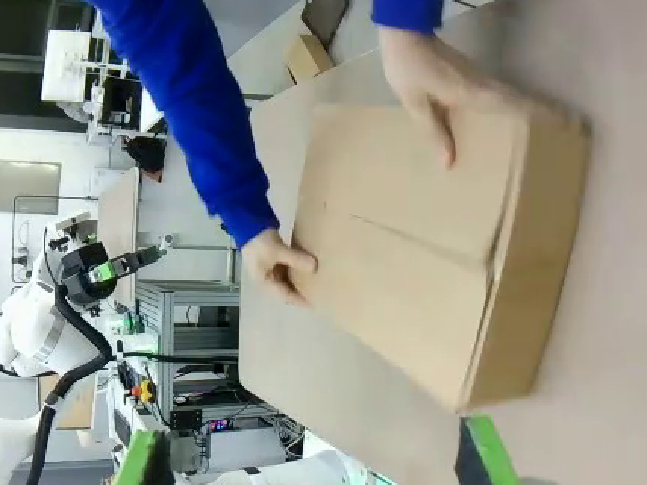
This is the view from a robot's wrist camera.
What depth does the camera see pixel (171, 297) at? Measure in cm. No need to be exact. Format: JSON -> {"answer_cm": 229}
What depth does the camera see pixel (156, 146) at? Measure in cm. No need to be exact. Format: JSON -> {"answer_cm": 457}
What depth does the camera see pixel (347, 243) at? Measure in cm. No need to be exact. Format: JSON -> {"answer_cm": 63}
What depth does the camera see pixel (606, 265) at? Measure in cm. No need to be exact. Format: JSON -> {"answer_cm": 44}
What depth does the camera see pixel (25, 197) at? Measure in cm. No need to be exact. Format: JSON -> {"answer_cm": 518}
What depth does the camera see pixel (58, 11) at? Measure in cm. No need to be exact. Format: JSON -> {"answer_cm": 535}
